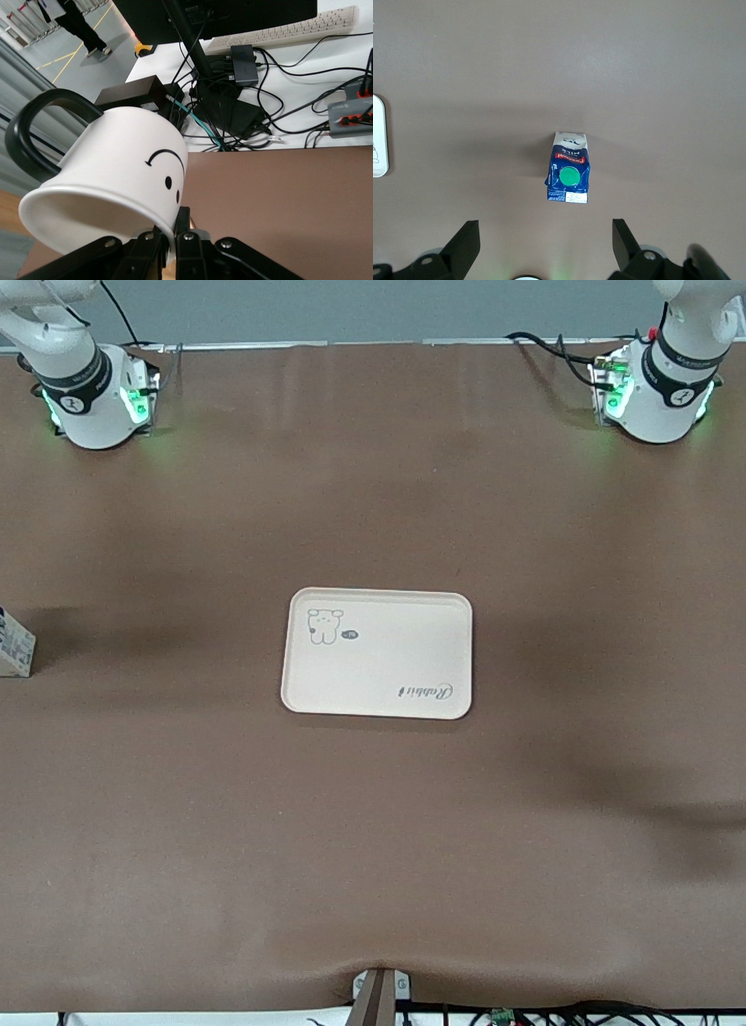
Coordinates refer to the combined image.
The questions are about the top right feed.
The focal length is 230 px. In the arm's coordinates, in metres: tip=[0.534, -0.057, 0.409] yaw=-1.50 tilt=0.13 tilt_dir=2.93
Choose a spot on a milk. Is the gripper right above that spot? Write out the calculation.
Milk: at (568, 169)
Going straight down, the gripper lands at: (560, 126)
Offset right in the picture: about 0.018 m
Offset up in the picture: about -0.039 m
Picture right, in the arm's axes = (cos(yaw), sin(yaw)) = (cos(-1.50), sin(-1.50)) = (0.071, -0.997)
Picture up, in the arm's axes = (-sin(yaw), cos(yaw)) = (0.997, 0.071)
Move = offset right * picture right + offset up * picture up = 0.018 * (0.071, -0.997) + (-0.039) * (0.997, 0.071) = (-0.038, -0.021) m
New position = tip + move = (0.534, -0.057) + (-0.038, -0.021) = (0.496, -0.078) m
Length of the move = sqrt((-0.038)^2 + (-0.021)^2) = 0.043 m
Lined up (within 0.02 m)? 0.043 >= 0.02, so no
